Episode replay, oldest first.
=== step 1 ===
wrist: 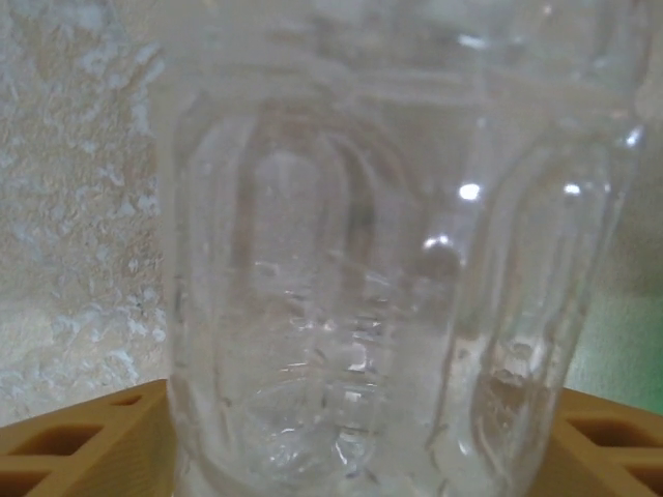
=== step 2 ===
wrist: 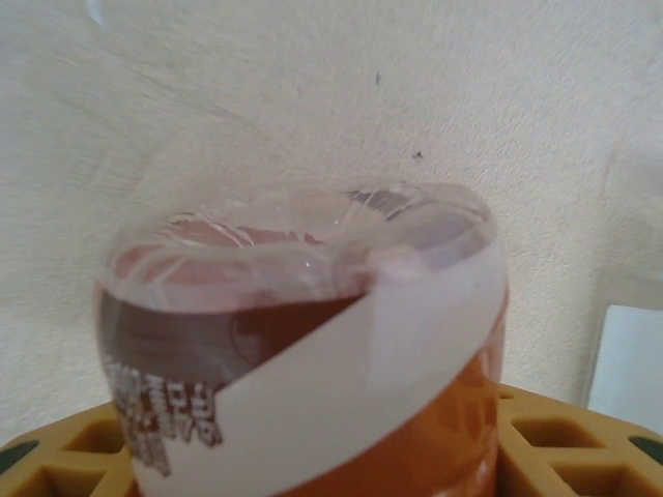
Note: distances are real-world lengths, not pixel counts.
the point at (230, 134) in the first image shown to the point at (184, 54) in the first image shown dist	2 cm
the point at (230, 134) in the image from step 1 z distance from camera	9 cm
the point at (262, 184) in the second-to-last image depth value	9 cm
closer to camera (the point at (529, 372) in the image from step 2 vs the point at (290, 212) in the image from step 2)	the point at (290, 212) in the image from step 2
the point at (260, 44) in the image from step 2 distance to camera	11 cm
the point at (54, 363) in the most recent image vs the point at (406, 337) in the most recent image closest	the point at (406, 337) in the most recent image
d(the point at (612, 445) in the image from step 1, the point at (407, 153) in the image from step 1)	7 cm
